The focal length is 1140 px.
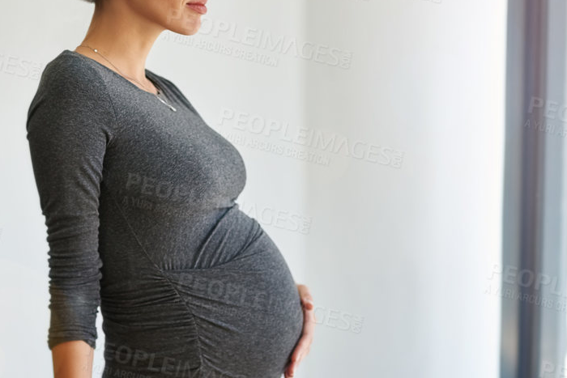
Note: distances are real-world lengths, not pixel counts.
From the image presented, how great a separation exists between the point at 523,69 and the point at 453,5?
10.7 inches

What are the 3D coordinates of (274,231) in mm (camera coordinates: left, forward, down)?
(28, 3328, 126)

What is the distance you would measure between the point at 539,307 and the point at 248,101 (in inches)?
39.9

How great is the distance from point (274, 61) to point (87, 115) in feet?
5.79

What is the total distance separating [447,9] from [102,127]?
1.77 m

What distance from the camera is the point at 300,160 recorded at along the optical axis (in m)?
3.32

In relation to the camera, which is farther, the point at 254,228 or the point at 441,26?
the point at 441,26

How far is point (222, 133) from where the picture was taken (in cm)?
332

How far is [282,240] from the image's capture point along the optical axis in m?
3.34

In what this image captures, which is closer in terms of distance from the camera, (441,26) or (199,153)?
(199,153)

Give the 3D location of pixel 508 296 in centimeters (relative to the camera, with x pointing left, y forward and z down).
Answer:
(-65, 332, 31)

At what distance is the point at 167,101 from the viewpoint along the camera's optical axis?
1.82 metres

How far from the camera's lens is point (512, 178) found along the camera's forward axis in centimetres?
326

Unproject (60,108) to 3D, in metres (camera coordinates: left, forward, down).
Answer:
(0.31, 1.55, -0.11)

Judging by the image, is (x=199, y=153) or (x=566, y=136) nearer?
(x=199, y=153)

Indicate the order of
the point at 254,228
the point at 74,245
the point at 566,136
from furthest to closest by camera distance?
1. the point at 566,136
2. the point at 254,228
3. the point at 74,245

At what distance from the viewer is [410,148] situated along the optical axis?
318cm

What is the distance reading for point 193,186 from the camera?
1.66 meters

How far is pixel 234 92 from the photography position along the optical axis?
326 cm

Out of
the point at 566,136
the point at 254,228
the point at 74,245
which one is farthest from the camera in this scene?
the point at 566,136

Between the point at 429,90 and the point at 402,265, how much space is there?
1.63 feet

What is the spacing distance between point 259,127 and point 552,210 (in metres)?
0.85

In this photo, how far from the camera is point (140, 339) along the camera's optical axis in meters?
1.69
